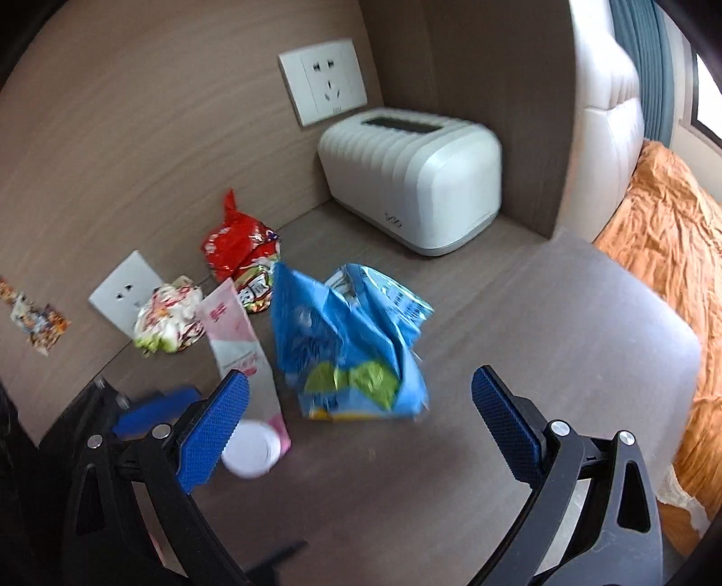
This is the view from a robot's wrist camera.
Operator: Where in the image do you see the table, and how far from the camera (in meters)? If it isn't there, say "missing".
Robot: (564, 316), 0.167 metres
Operator: distance from the blue snack bag near (352, 343) to pixel (244, 249) (meters)? If it isn't there, say "missing".
Robot: 0.151 metres
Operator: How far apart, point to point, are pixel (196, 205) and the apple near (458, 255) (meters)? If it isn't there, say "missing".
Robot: missing
